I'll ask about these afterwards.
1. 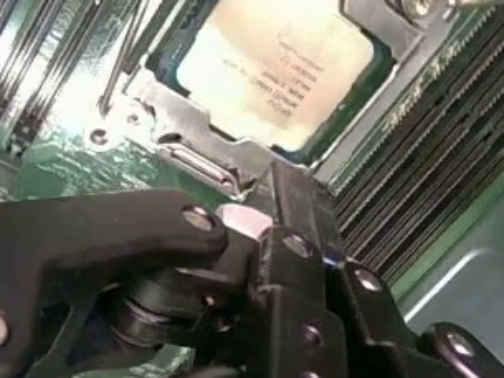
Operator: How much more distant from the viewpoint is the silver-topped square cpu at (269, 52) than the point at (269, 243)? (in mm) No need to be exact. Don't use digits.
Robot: sixty-one millimetres
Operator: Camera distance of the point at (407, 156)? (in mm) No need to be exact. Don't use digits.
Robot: two hundred five millimetres
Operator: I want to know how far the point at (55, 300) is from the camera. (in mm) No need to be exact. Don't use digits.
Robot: eighty-eight millimetres
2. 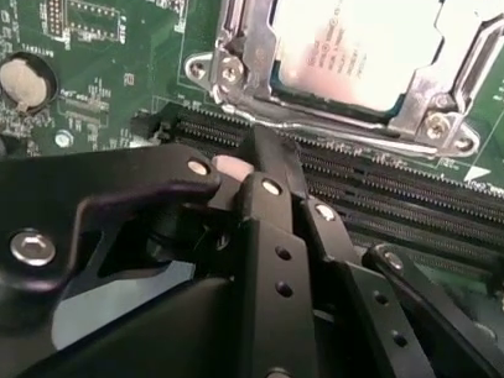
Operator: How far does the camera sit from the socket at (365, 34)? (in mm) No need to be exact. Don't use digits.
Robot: one hundred forty-six millimetres
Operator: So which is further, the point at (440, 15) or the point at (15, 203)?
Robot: the point at (440, 15)
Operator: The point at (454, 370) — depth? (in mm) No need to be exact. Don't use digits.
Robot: ninety-nine millimetres
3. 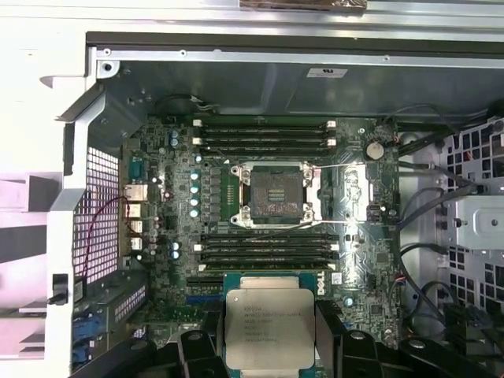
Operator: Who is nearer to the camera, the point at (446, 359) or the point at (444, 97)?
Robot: the point at (446, 359)
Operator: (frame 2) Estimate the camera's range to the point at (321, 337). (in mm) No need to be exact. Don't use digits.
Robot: eighty-eight millimetres
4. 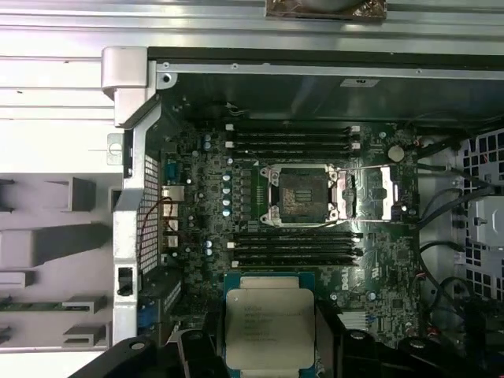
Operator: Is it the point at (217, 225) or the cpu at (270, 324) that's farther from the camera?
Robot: the point at (217, 225)
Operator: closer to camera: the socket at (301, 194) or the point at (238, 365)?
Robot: the point at (238, 365)
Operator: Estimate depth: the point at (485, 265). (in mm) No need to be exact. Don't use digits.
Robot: three hundred fifty-six millimetres
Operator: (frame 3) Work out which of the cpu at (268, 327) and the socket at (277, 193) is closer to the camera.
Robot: the cpu
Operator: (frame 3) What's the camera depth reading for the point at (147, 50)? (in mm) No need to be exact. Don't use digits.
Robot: two hundred six millimetres
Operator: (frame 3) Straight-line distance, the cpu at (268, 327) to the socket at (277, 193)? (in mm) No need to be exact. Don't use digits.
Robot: two hundred nineteen millimetres
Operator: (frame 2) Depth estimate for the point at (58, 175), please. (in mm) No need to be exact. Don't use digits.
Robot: eighty-five millimetres
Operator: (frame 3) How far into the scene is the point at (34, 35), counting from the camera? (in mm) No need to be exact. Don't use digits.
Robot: three hundred seventy millimetres
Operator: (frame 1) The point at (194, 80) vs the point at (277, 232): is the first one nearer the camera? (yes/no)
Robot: no
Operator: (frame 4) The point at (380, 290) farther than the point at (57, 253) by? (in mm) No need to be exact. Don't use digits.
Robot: one hundred millimetres
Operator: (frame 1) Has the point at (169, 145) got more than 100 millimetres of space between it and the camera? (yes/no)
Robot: yes
